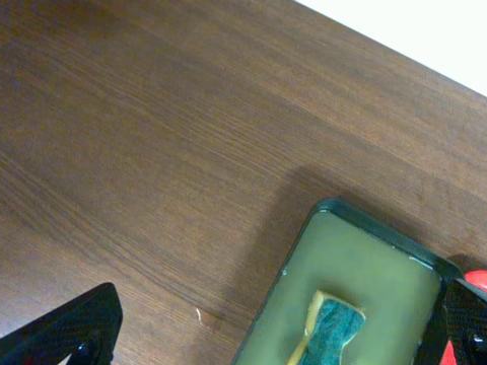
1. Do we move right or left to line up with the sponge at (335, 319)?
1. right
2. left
1.
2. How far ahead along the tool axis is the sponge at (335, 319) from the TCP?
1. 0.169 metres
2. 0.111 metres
1.
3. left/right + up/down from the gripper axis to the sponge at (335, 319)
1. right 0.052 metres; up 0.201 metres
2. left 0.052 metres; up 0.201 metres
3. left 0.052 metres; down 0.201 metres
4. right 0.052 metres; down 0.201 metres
4.
